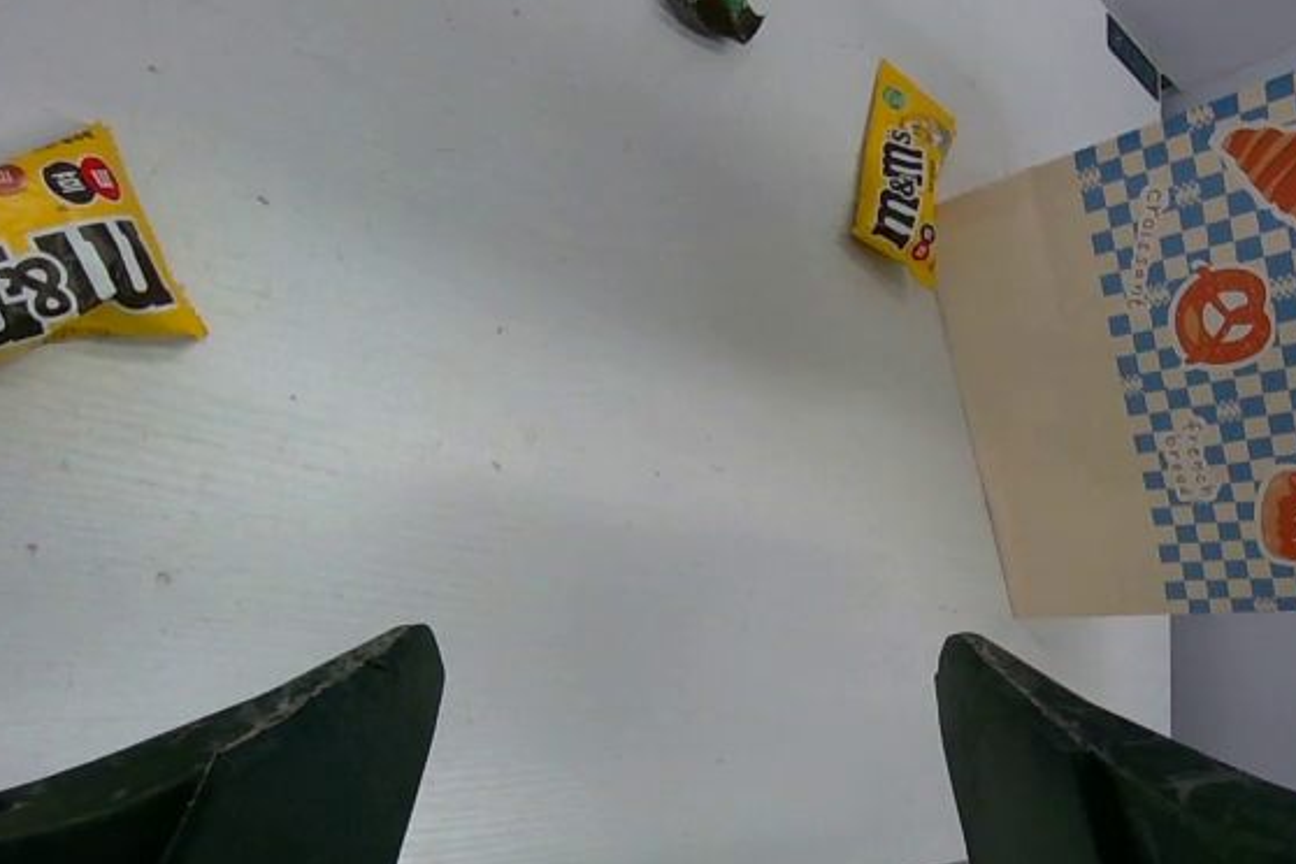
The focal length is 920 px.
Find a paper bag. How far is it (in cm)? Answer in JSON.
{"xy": [1211, 317], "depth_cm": 48.0}
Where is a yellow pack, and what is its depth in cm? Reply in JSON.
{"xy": [906, 142], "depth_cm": 54.4}
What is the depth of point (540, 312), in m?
0.381
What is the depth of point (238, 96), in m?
0.305
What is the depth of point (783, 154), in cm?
49.0
